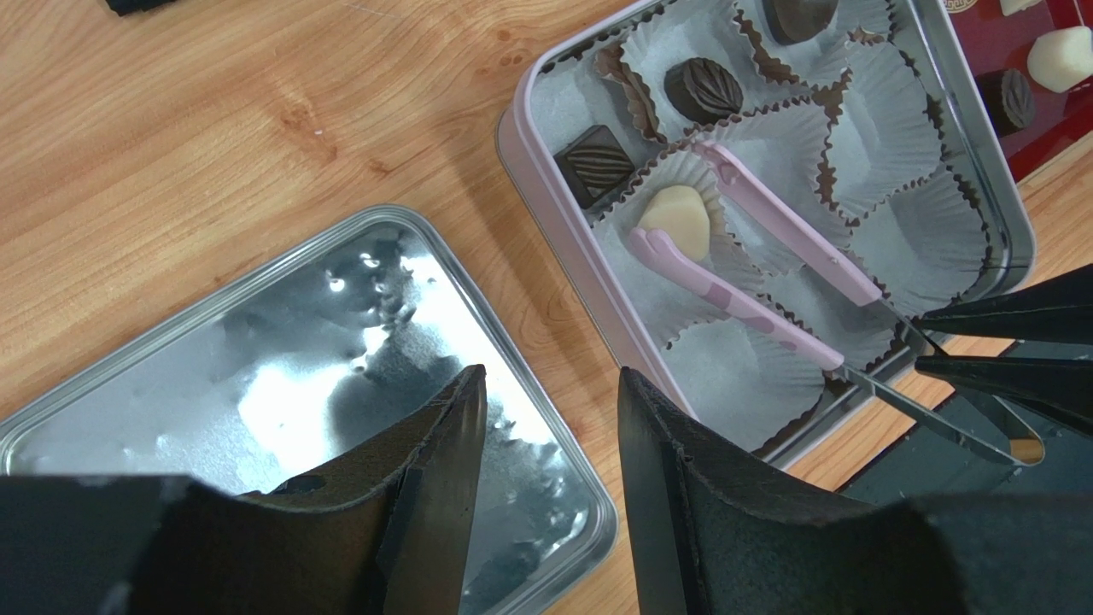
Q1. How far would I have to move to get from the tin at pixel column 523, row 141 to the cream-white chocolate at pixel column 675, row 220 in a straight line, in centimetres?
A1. 7

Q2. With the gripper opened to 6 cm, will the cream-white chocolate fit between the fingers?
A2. Yes.

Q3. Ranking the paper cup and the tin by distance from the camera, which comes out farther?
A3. paper cup

